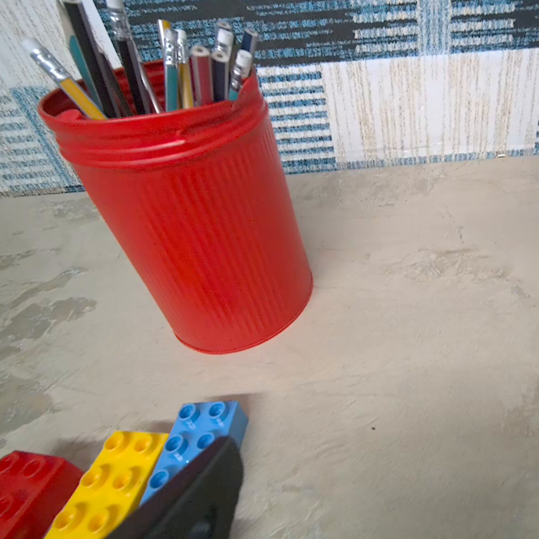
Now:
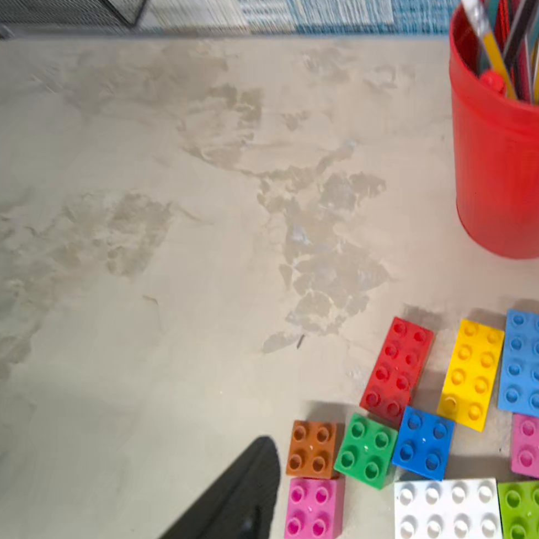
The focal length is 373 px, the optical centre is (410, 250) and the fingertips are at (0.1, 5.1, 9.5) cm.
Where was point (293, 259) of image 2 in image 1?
out of view
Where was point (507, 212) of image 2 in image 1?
[182, 287]
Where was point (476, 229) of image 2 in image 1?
[177, 327]
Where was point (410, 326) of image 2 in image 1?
[25, 458]
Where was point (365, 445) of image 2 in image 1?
out of view
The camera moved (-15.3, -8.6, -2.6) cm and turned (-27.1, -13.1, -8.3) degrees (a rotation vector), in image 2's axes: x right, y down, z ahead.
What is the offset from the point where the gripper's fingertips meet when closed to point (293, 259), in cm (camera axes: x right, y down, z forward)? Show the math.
Same point in image 1: out of view, so can't triangulate
Depth by eye ≈ 33.7 cm
Right of the camera = (x - centre x) * depth / focal length = (293 - 410) * 33.7 / 373 = -10.6 cm
Down from the camera = (y - centre y) * depth / focal length = (259 - 250) * 33.7 / 373 = 0.8 cm
From the fingertips = (right, down, depth) - fingertips = (-10.6, 0.8, 33.7) - (0.1, 5.1, 9.5) = (-10.7, -4.3, 24.2) cm
Is that point where the fingertips would close? no
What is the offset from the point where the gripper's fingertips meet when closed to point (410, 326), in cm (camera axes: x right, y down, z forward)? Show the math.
Same point in image 1: (25, 458)
Lens distortion: small
Corrected for the turn = (25, 458) rotated by (27.1, 13.1, 8.3) degrees = (185, 210)
Shift in x = 185 - 410 = -225 px
Pixels from centre = 185 - 410 = -225 px
Depth = (focal length * move right - pixels from centre * move ahead) / shift = (373 * (-15.3) - (-225) * (-2.6)) / (-225) = (-5706.9 - 585) / (-225) = -6291.9 / (-225) = 28.0 cm
Right of the camera ≈ 0.0 cm
Down from the camera ≈ 5.3 cm
From the fingertips = (right, down, depth) - fingertips = (0.0, 5.3, 28.0) - (0.1, 5.1, 9.5) = (-0.1, 0.2, 18.5) cm
Is that point where the fingertips would close? no
